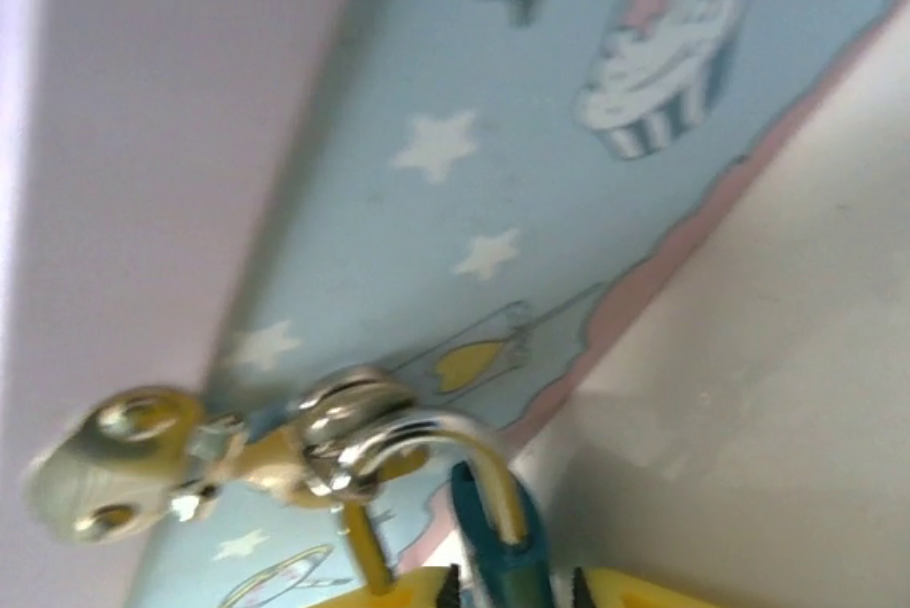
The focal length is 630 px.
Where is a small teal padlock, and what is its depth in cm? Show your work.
Position in the image: (515, 602)
Edges: (473, 579), (549, 563)
Size in pixels = √((549 − 473)² + (579 − 563)²) = 78 px
Actual size ≈ 1.2 cm
Distance = focal length × actual size ÷ size in pixels = 630 × 1.2 ÷ 78 = 9.7 cm
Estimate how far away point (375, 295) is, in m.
0.07
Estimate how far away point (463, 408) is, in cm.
9.1
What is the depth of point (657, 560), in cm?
9.0
